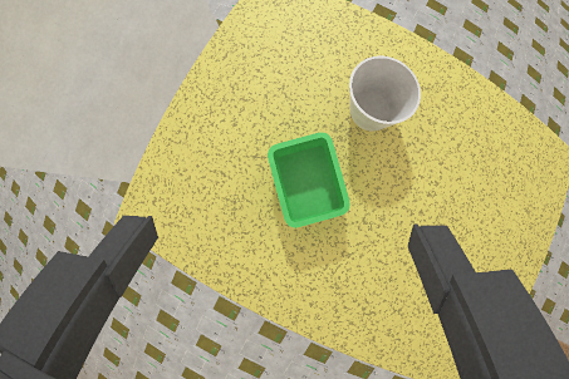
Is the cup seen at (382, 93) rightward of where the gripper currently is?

Yes

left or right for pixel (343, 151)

Right

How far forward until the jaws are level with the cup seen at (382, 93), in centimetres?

Approx. 34.9 centimetres

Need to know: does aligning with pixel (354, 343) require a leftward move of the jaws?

No

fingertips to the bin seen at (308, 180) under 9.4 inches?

No

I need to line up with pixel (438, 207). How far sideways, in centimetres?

Right 20.8 centimetres

